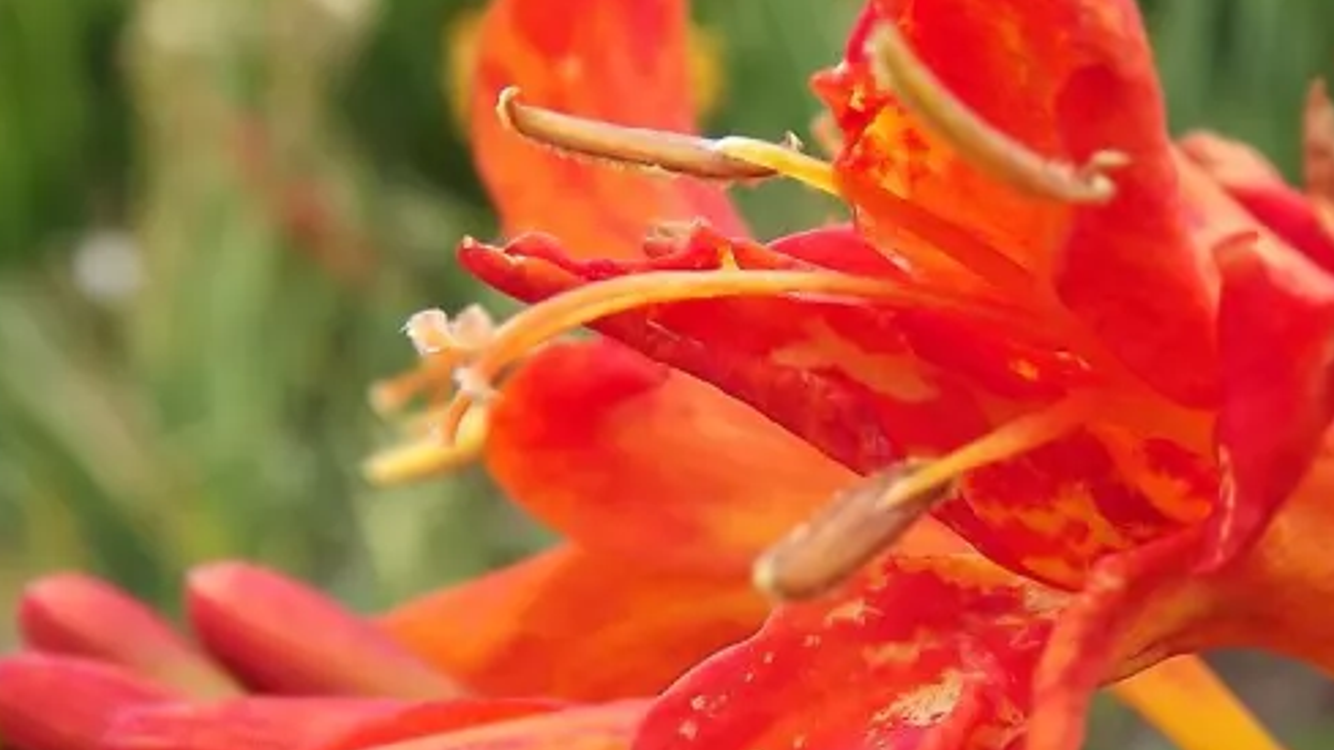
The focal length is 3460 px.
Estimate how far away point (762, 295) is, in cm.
13.8
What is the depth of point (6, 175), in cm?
95.6
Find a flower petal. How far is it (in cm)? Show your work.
Pixel: (912, 396)
Endpoints: (473, 244), (1207, 508)
Apparent size = sqrt((1207 - 473)^2 + (508 - 244)^2) = 780 px
True size ≈ 3.2 cm
Depth = focal length * true size / apparent size = 3460 * 3.2 / 780 = 14.2 cm
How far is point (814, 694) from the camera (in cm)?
13.1
